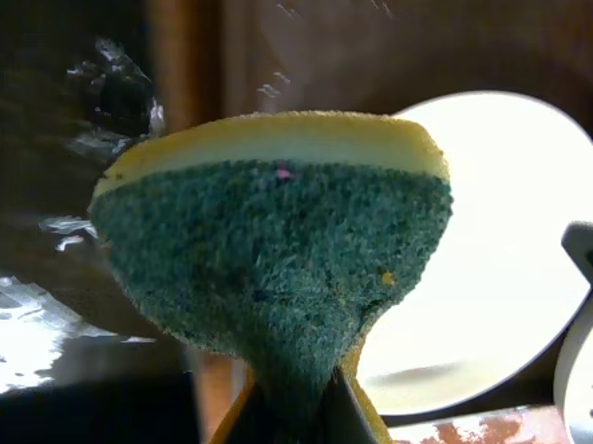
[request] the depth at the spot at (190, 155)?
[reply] 7cm.
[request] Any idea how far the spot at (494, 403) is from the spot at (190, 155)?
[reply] 31cm.
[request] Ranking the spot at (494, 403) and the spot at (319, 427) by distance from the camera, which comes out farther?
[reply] The spot at (494, 403).
